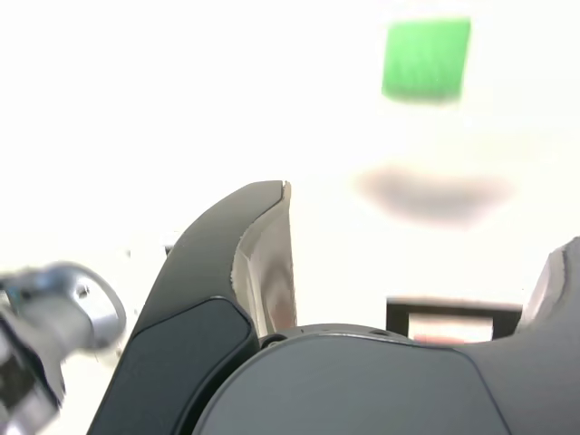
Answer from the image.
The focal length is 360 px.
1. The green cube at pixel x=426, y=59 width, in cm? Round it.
I'd estimate 5 centimeters.
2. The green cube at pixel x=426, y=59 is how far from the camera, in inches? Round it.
8 inches, roughly.
